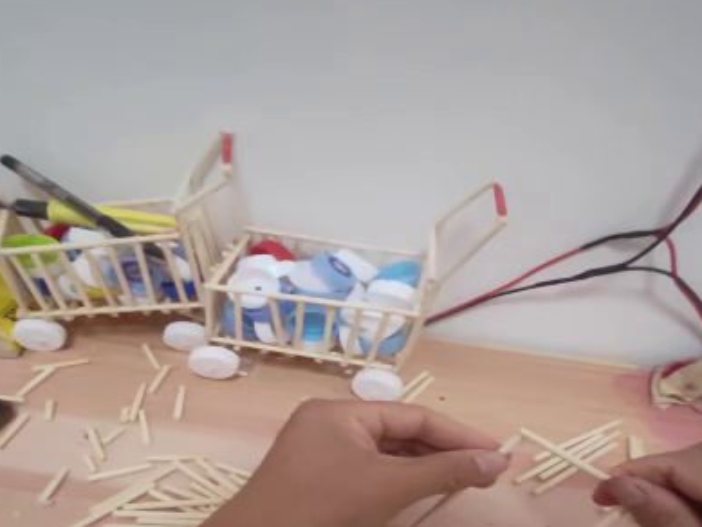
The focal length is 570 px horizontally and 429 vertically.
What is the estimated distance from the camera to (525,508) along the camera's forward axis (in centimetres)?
29.2

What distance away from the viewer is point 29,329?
36.4 cm

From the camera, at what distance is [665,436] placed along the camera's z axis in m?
0.370

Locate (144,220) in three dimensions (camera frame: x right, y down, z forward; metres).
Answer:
(-0.125, -0.032, 0.367)

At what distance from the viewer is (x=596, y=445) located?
34.6 centimetres

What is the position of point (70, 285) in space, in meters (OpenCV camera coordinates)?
(-0.174, 0.018, 0.359)

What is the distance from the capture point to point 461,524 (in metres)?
0.270

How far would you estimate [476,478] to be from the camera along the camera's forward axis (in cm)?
21.5

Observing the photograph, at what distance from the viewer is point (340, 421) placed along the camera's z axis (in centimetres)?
21.1

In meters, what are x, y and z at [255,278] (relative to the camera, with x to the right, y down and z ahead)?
(-0.059, 0.013, 0.362)

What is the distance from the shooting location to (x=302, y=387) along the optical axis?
0.370 meters

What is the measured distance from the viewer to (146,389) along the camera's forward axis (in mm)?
348
